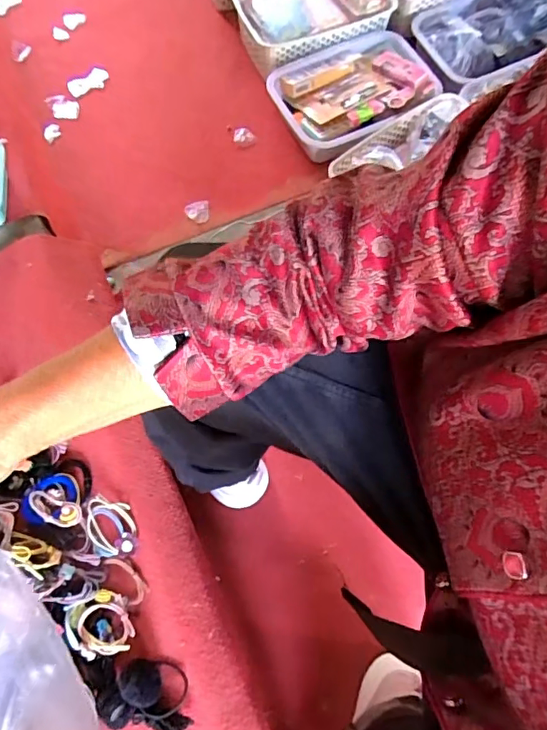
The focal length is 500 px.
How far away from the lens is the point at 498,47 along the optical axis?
104.5cm

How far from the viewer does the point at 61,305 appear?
0.64m

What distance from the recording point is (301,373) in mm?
345

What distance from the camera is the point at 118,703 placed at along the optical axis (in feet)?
1.52

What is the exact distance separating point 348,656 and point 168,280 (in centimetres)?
60.3

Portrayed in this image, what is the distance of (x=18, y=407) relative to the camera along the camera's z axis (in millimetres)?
232

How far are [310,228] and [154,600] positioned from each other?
0.43 metres

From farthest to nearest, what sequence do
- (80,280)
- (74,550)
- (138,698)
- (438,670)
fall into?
(80,280) > (74,550) > (138,698) > (438,670)

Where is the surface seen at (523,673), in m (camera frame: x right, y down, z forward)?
(0.115, 0.144, 0.238)

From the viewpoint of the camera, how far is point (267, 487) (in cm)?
73.3

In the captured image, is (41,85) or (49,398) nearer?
(49,398)

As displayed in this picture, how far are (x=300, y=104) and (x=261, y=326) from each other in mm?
821

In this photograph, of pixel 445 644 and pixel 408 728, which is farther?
pixel 408 728

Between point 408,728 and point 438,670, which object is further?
point 408,728

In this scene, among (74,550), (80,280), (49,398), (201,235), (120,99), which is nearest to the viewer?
(49,398)

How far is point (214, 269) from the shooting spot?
0.896 feet

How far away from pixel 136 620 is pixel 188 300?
40.7cm

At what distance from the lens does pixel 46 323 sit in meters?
0.63

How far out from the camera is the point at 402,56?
97.7cm

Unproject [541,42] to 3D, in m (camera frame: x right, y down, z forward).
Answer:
(0.526, -0.638, 1.032)

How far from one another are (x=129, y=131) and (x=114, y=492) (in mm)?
739

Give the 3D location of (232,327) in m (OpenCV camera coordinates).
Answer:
(-0.023, -0.021, 0.270)

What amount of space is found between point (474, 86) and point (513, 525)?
38.69 inches
